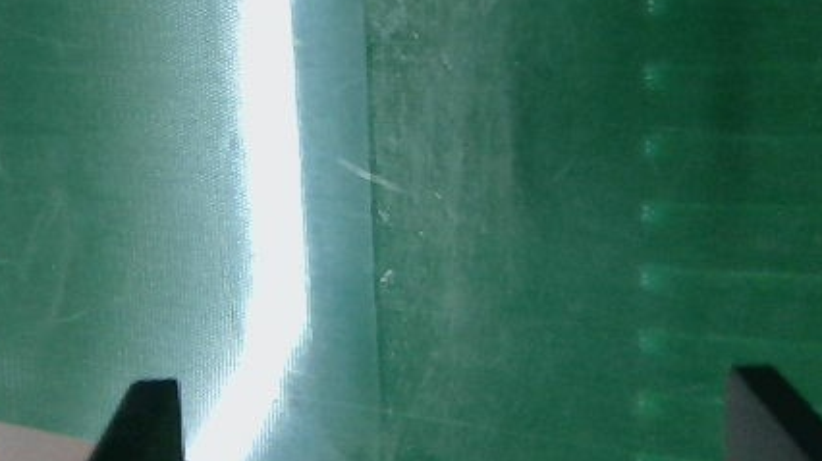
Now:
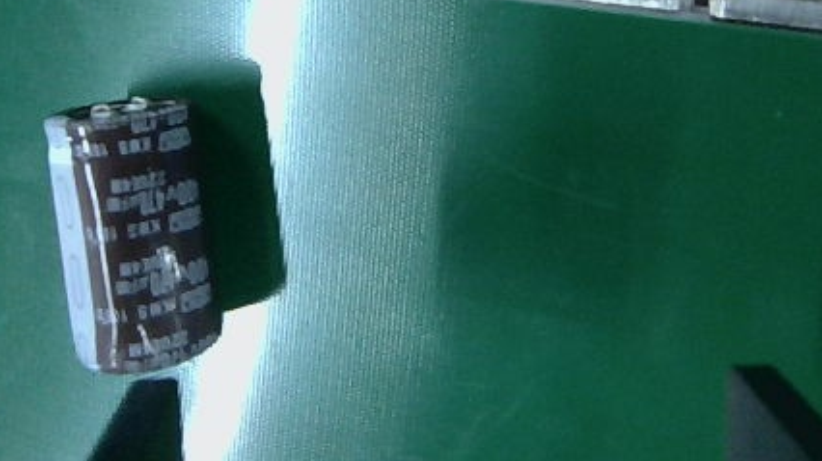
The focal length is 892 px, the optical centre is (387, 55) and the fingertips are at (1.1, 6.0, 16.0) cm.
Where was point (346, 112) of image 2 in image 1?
[328, 23]
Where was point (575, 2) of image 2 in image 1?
out of view
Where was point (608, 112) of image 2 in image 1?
out of view
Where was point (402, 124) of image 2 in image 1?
[381, 29]
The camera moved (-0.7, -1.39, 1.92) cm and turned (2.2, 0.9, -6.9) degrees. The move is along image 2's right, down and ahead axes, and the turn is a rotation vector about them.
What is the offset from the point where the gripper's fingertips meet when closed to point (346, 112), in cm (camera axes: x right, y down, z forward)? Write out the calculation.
In image 1: (328, 23)
Lens distortion: small
With the camera's turn undone = (328, 23) rotated by (-2.2, -0.9, 6.9) degrees = (316, 49)
Disparity in y = 49 - 112 = -63 px
Pixels from centre = 49 - 55 = -6 px
Depth = (focal length · move down - pixels from centre · move ahead) / disparity = (892 · (-1.39) - (-6) · 1.92) / (-63) = (-1239.88 - (-11.52)) / (-63) = -1228.36 / (-63) = 19.5 cm
Right of the camera = (x - centre x) · depth / focal length = (346 - 387) · 19.5 / 892 = -0.9 cm
Down from the camera = (y - centre y) · depth / focal length = (112 - 55) · 19.5 / 892 = 1.2 cm
From the fingertips = (right, down, depth) - fingertips = (-0.9, 1.2, 19.5) - (1.1, 6.0, 16.0) = (-2.0, -4.8, 3.5) cm
If I closed now, would that point be between the fingertips? no
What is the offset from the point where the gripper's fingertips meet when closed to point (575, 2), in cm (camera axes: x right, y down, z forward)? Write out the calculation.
In image 1: out of view, so can't triangulate
Estimated depth ≈ 16.9 cm
Right of the camera = (x - centre x) · depth / focal length = (575 - 387) · 16.9 / 892 = 3.6 cm
Down from the camera = (y - centre y) · depth / focal length = (2 - 55) · 16.9 / 892 = -1.0 cm
From the fingertips = (right, down, depth) - fingertips = (3.6, -1.0, 16.9) - (1.1, 6.0, 16.0) = (2.5, -7.0, 0.9) cm
If I closed now, would that point be between the fingertips? no
